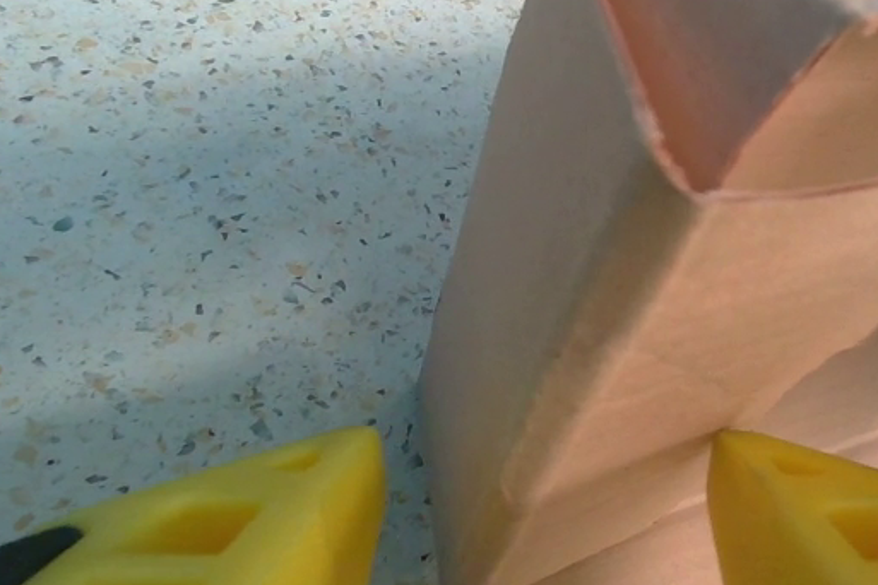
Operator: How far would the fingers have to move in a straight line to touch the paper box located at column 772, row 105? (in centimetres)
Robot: Around 6.7 cm
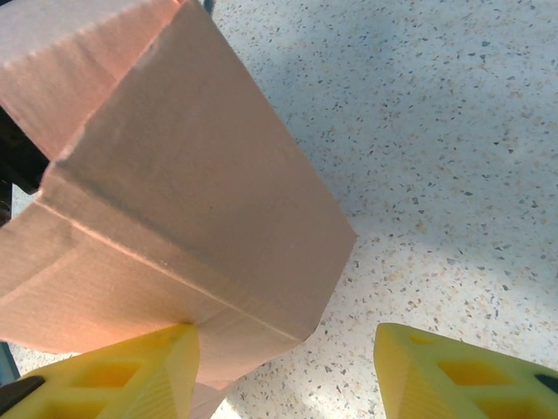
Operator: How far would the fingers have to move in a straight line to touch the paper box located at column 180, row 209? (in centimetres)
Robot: Around 4.6 cm
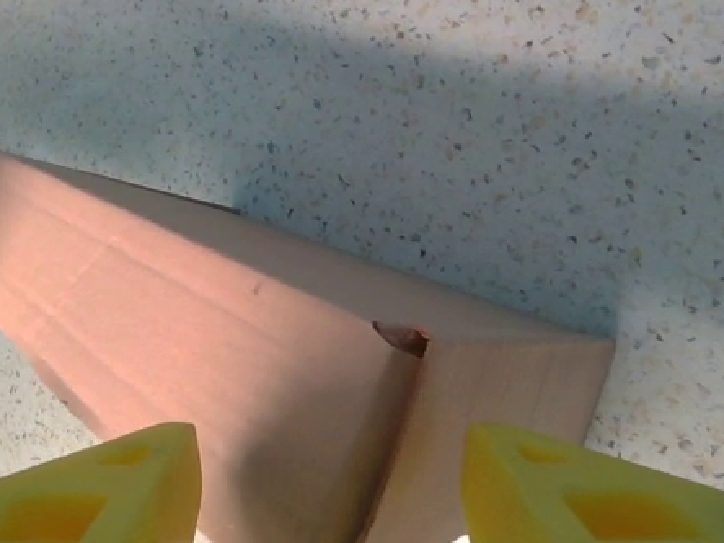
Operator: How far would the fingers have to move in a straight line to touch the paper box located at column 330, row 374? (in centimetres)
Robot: Around 1.2 cm
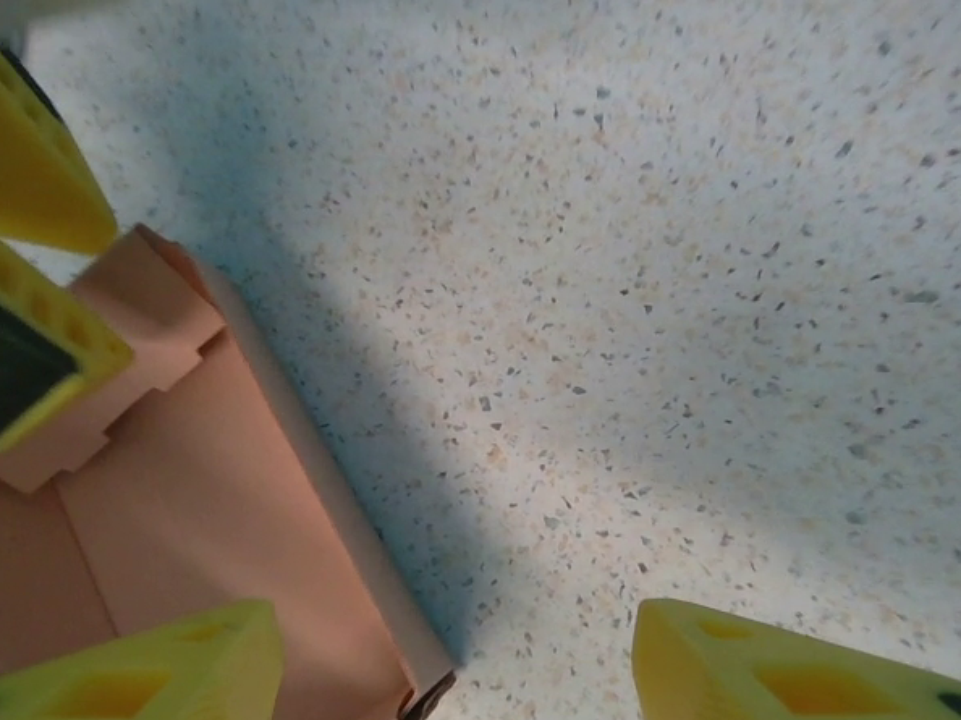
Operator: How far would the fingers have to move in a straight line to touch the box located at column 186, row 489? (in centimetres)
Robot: Around 15.3 cm
